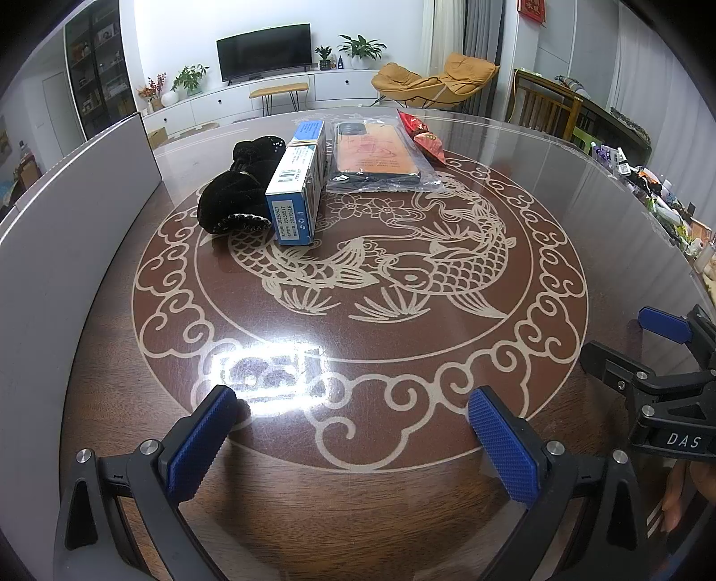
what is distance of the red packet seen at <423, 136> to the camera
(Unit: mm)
239mm
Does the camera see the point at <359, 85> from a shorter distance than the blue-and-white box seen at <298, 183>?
no
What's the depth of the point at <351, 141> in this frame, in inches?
10.0in
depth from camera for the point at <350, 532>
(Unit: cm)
8.1cm
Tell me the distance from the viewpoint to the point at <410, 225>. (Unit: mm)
183mm
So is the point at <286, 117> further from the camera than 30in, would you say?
no
